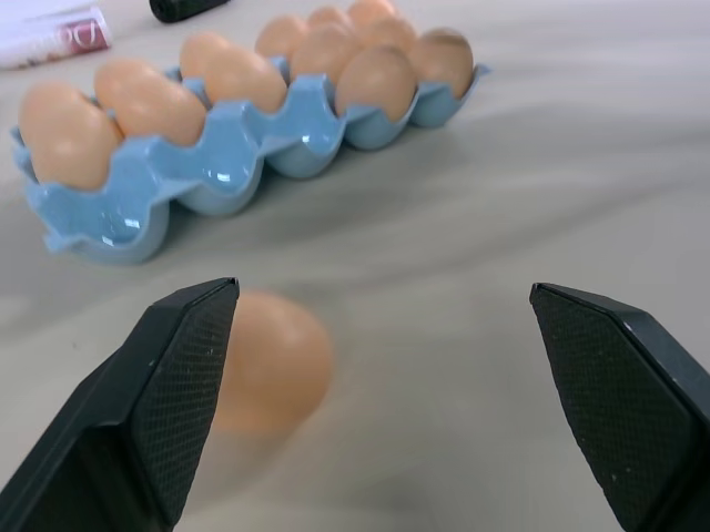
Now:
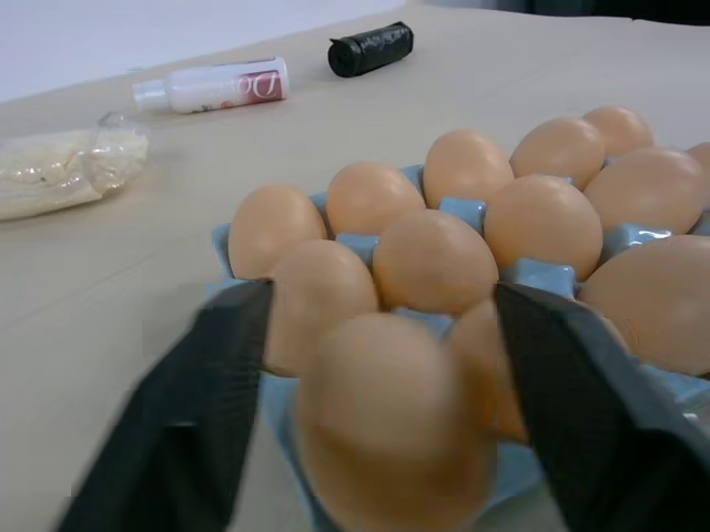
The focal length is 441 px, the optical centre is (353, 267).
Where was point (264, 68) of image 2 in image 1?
[80, 17]
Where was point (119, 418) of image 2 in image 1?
on the gripper
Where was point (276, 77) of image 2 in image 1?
[95, 25]
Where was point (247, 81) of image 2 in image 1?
[67, 32]
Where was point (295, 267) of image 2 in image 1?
[68, 125]
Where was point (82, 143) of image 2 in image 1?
out of view
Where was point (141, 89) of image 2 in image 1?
out of view
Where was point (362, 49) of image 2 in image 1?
out of view
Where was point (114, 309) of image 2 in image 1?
out of view
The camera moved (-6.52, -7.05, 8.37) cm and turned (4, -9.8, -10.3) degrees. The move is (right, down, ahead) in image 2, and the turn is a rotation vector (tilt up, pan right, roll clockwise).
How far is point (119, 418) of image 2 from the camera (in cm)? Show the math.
Match in image 1: it moves with the camera, so can't triangulate
Depth ≈ 6.4 cm
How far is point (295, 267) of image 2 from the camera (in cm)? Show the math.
Match in image 1: (68, 125)
Lens distortion: small
Without the rotation = (68, 125) rotated by (-4, 9.8, 10.3) degrees = (193, 131)
Disparity in y = 131 - 267 = -136 px
Pixels from centre = 131 - 267 = -136 px
Depth = (focal length · move down - pixels from centre · move ahead) / disparity = (441 · (-7.05) - (-136) · 8.37) / (-136) = (-3109.05 - (-1138.32)) / (-136) = -1970.73 / (-136) = 14.5 cm
